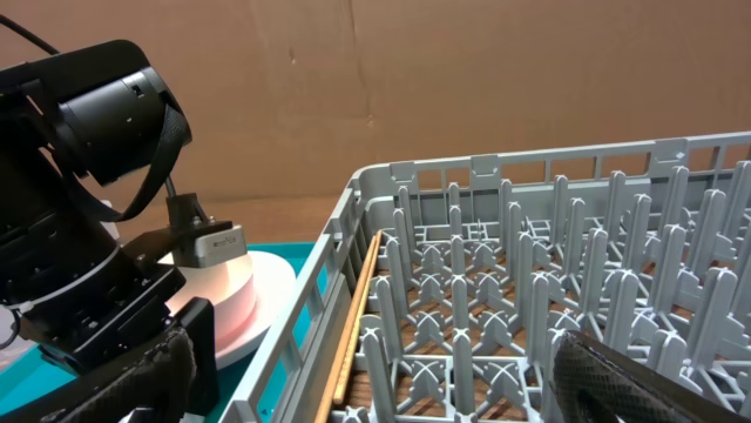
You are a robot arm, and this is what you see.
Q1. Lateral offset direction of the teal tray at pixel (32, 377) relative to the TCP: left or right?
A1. Left.

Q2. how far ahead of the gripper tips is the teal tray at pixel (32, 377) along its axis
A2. Around 0.189m.

